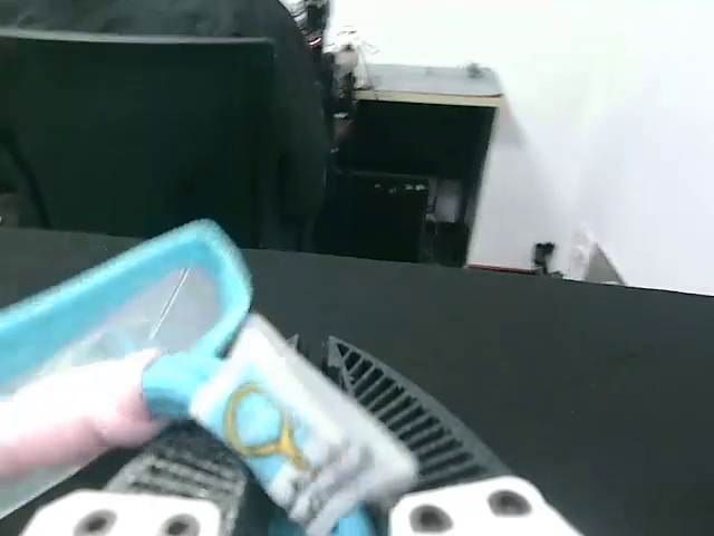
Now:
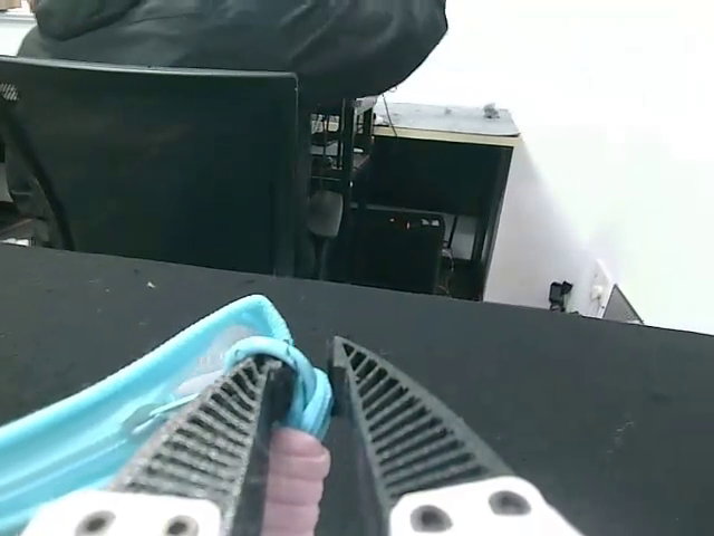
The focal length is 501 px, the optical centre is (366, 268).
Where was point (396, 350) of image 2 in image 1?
[384, 320]
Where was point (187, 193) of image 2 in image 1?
[167, 166]
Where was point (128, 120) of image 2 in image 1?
[102, 91]
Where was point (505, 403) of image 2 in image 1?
[491, 369]
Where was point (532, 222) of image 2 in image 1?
[516, 184]
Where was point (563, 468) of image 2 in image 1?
[547, 429]
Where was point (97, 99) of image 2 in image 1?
[68, 70]
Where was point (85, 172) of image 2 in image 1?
[60, 146]
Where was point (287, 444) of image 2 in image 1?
hidden
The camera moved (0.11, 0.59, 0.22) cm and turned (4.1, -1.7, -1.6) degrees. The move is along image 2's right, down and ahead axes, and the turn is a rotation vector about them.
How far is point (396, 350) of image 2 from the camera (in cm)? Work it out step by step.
In image 1: (384, 320)
Lens distortion: small
Corrected for the turn = (384, 320) rotated by (-4.1, 1.7, 1.6) degrees = (397, 357)
Disparity in y = 357 - 350 = 7 px, too small to triangulate
Depth ≈ 37.7 cm
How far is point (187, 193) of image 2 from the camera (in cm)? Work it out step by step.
In image 1: (167, 166)
Lens distortion: small
Corrected for the turn = (167, 166) rotated by (-4.1, 1.7, 1.6) degrees = (189, 199)
Disparity in y = 199 - 193 = 6 px, too small to triangulate
Depth ≈ 66.0 cm
